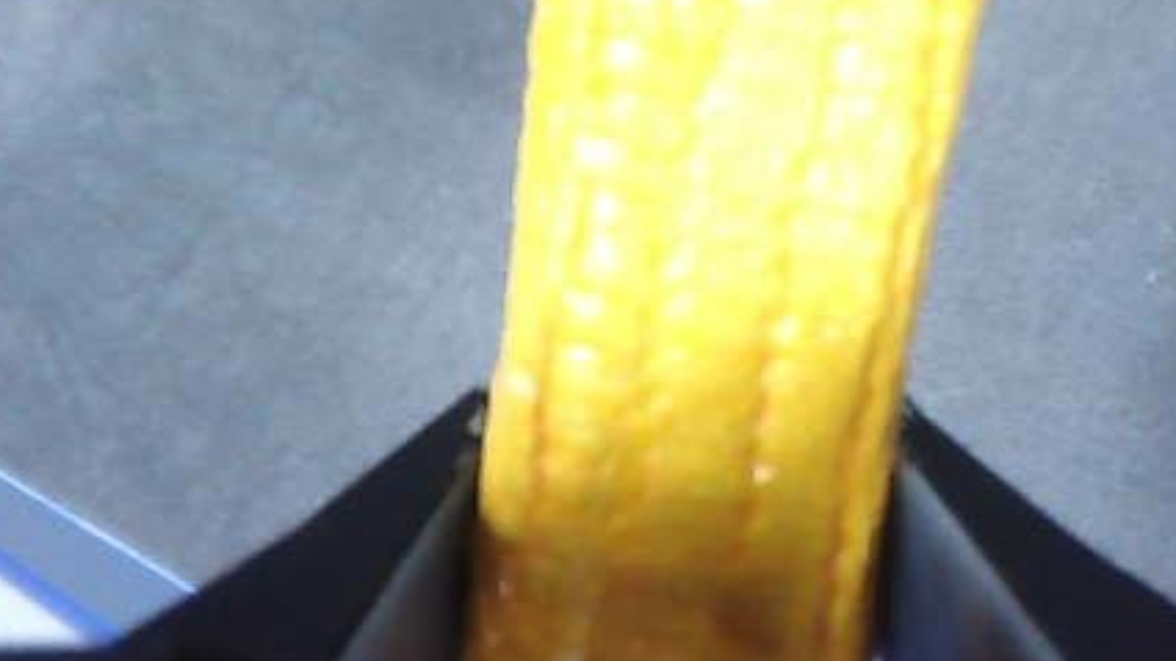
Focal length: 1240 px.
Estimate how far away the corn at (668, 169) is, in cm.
9.8
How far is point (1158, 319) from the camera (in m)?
0.366
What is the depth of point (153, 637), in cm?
8.2
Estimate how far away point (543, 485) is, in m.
0.102
